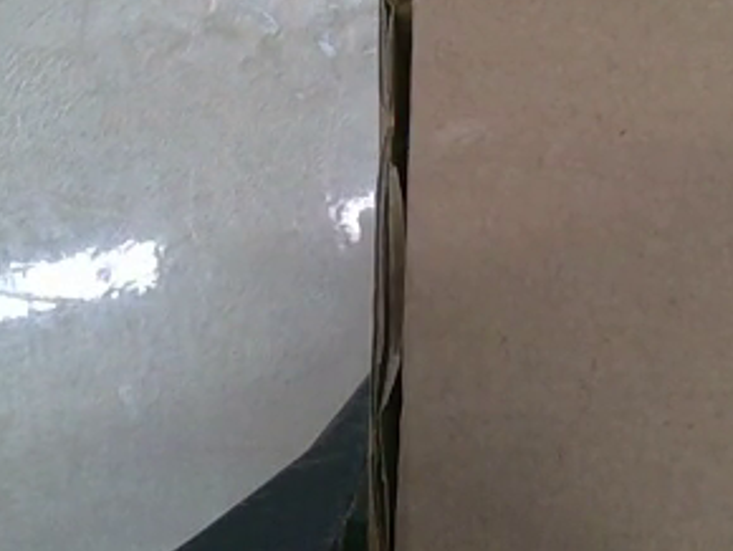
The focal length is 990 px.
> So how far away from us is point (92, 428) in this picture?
193 mm.
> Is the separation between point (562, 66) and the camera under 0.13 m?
Yes.
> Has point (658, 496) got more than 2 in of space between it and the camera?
Yes.
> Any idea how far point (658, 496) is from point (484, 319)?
20 mm.
